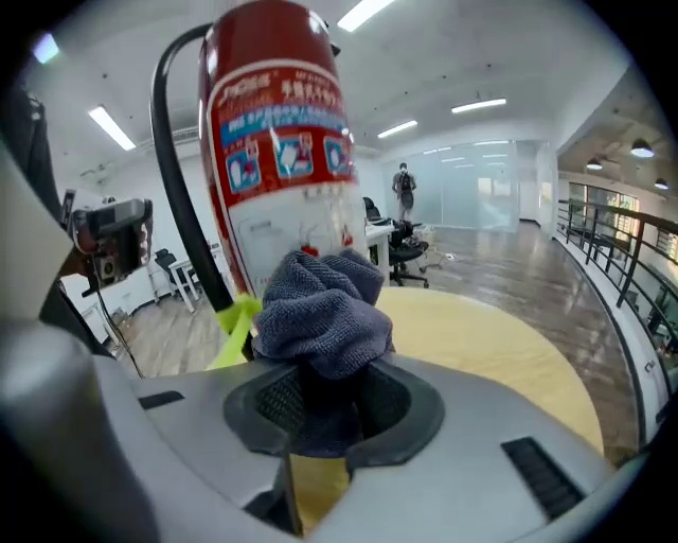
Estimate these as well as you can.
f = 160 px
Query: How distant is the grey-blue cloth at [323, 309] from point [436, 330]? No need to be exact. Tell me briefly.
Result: The distance is about 0.3 m.
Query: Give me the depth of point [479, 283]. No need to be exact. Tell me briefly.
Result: The depth is 1.5 m.
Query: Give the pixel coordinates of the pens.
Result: This photo doesn't show any pens.
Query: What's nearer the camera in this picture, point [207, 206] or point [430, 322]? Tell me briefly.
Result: Point [430, 322], by the look of it.
